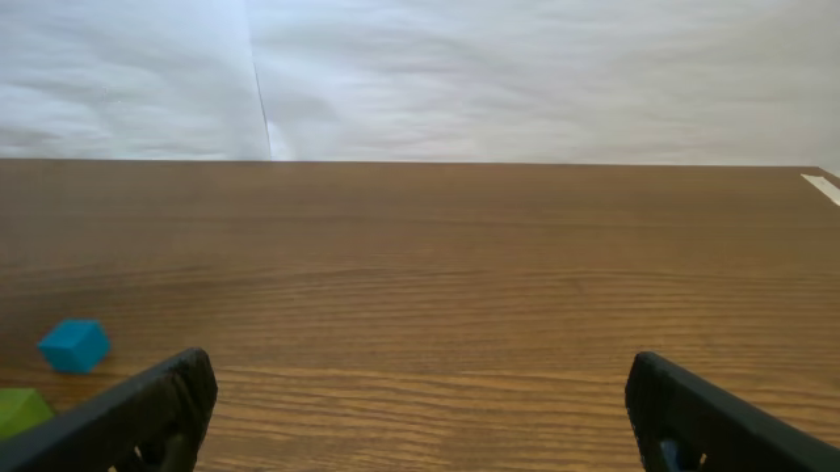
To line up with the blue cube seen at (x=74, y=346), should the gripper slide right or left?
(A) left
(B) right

(A)

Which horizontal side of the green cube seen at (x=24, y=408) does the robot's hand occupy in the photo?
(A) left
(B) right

(B)

